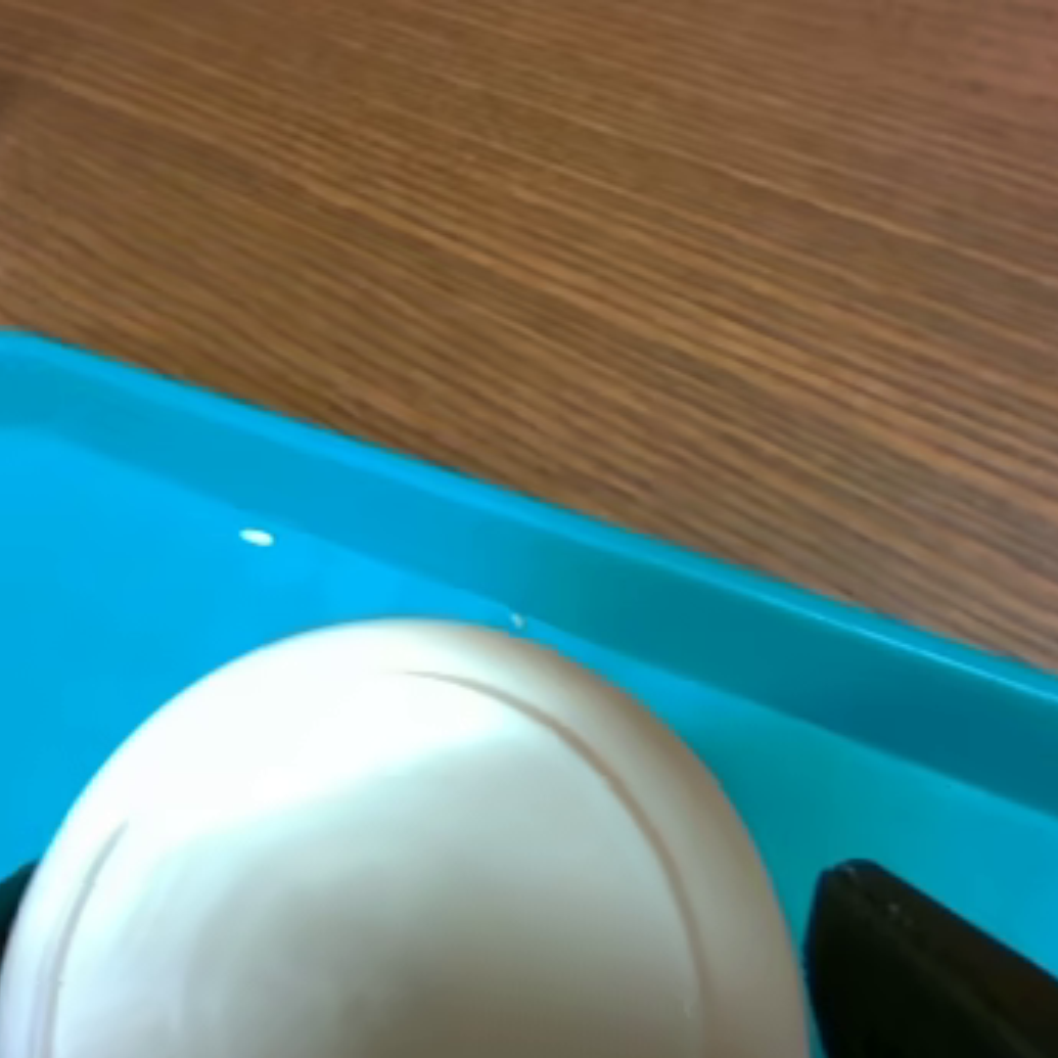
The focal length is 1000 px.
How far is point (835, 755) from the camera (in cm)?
14.6
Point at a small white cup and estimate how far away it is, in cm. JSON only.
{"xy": [397, 875], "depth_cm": 7.0}
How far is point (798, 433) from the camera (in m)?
0.171
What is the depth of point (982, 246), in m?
0.180
